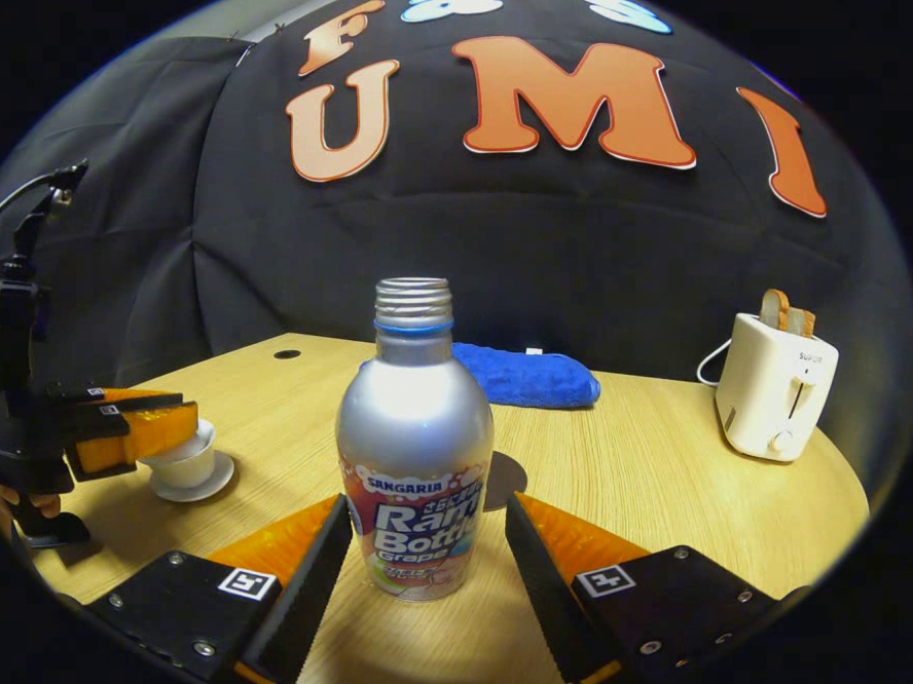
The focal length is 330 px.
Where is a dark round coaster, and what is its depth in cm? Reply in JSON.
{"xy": [506, 481], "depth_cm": 24.5}
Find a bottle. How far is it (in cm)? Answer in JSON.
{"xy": [414, 427], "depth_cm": 9.4}
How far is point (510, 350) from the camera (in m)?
0.509
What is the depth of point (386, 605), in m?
0.133
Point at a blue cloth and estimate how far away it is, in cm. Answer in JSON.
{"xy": [538, 381], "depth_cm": 39.2}
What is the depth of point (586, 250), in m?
0.384
